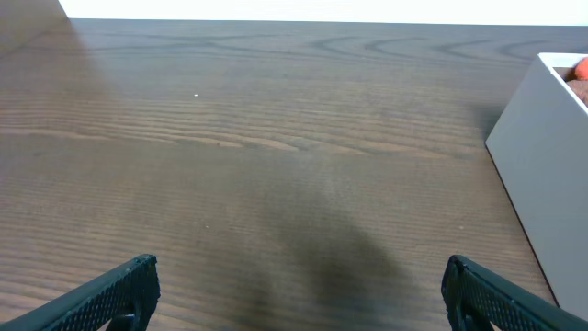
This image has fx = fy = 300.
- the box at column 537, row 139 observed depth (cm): 23.3
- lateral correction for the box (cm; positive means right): +19.1
